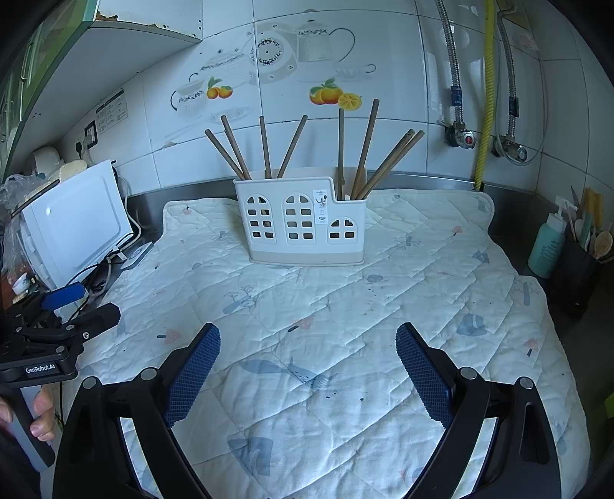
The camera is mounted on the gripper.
Relative to the white quilted cloth at (307, 404), is the basket at (295, 222) closer to or farther from the camera?
Answer: Farther.
Is the width of the basket at (295, 222) larger than 31 cm? Write 1 for yes and 0 for no.
Answer: 0
To drag the basket at (295, 222) across to the white quilted cloth at (307, 404), does it go up or down in the image?
Answer: Down.
